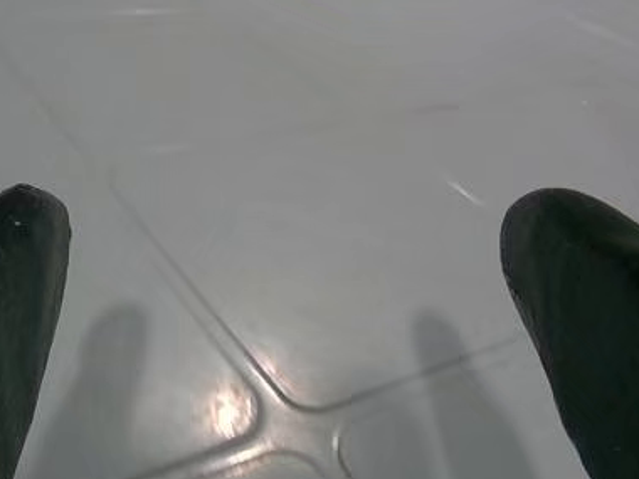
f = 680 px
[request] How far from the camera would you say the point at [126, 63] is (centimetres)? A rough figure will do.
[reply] In camera coordinates, the point at [126, 63] has a depth of 26 centimetres.
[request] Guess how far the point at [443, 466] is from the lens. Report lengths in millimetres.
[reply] From where the picture was taken, the point at [443, 466] is about 154 millimetres away.
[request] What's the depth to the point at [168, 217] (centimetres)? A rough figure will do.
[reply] Looking through the camera, the point at [168, 217] is about 19 centimetres away.
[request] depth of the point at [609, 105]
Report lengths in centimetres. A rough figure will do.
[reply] Seen from the camera, the point at [609, 105] lies at a depth of 31 centimetres.
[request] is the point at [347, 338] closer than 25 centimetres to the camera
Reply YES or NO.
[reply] YES.
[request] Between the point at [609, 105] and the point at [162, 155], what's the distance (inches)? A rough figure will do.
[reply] A string stretched from the point at [609, 105] to the point at [162, 155] would measure 8 inches.
